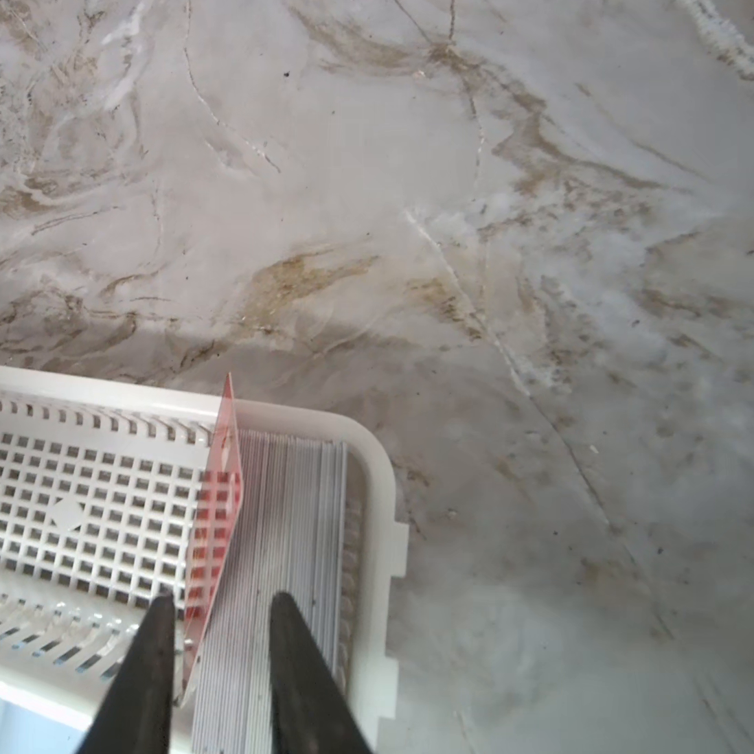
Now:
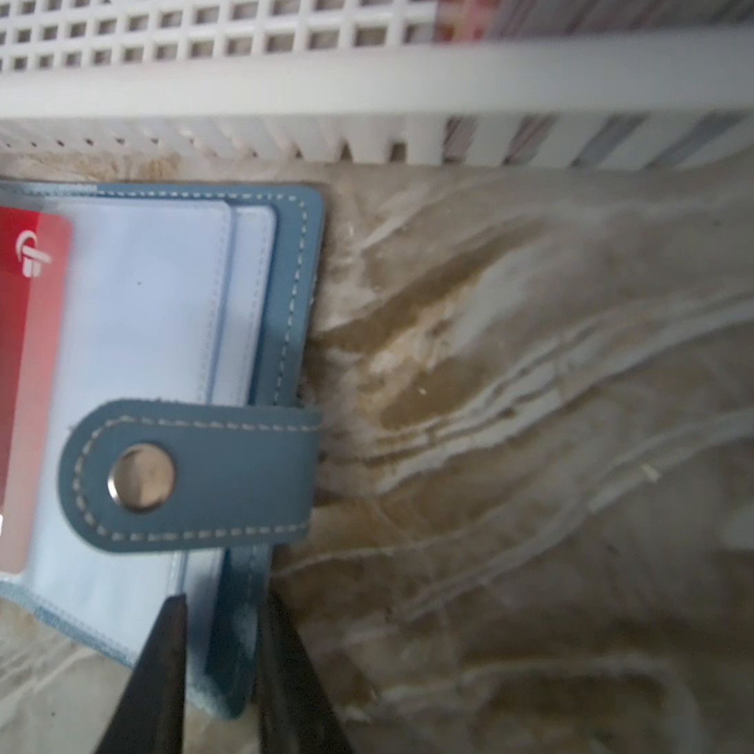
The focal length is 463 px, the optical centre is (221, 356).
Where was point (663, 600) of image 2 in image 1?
out of view
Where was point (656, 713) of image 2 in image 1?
out of view
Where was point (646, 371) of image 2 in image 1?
out of view
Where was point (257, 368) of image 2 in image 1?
out of view
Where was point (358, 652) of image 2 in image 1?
out of view
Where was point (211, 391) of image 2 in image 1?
out of view
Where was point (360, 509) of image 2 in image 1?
out of view
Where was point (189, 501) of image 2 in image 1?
out of view
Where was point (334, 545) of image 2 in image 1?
out of view
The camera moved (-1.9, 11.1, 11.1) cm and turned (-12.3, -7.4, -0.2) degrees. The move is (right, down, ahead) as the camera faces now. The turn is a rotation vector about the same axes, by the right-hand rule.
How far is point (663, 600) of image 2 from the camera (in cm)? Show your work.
Match in image 1: out of view, so can't triangulate
Depth by eye: about 7.3 cm
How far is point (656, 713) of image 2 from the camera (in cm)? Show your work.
Match in image 1: out of view, so can't triangulate
Depth by eye: about 7.2 cm
